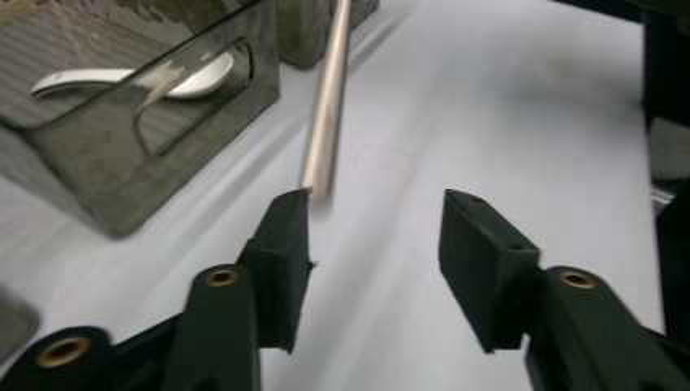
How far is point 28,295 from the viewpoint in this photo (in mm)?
163

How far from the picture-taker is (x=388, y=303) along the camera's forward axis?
176 millimetres

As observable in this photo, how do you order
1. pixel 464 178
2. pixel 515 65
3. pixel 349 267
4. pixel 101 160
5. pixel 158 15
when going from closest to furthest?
pixel 101 160 < pixel 349 267 < pixel 464 178 < pixel 158 15 < pixel 515 65

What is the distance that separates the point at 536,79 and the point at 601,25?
162 mm

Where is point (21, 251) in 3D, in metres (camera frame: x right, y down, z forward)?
(-0.161, 0.028, 0.175)

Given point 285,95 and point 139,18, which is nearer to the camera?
point 285,95

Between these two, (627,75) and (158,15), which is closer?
(158,15)

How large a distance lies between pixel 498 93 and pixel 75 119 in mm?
284

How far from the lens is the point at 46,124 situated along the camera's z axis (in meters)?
0.125

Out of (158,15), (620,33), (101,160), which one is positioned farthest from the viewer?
(620,33)

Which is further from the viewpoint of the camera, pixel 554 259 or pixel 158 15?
pixel 158 15

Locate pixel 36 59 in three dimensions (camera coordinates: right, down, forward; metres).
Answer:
(-0.235, -0.104, 0.267)

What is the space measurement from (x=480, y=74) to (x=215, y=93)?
0.724 feet

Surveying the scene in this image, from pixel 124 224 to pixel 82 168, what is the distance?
4.2cm

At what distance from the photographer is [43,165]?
14.0cm

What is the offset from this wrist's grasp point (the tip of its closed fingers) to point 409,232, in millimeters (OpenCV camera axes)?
(27, 13, 89)

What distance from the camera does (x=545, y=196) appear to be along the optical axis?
22.9cm

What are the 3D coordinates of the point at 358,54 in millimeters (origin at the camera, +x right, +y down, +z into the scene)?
(12, -123, 308)

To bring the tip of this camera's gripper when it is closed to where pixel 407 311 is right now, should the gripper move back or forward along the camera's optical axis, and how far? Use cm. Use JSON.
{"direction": "forward", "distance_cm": 6.1}

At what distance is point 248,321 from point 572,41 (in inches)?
16.84

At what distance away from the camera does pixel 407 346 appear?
0.165 meters

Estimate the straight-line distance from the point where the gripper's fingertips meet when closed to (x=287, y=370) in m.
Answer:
0.087

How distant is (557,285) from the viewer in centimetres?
6.4

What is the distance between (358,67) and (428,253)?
17.5 centimetres

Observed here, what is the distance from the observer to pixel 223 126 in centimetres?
21.6

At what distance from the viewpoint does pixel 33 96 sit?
0.242 metres

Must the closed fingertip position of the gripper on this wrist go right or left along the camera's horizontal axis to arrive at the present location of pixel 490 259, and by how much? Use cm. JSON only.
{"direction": "right", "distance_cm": 2.0}
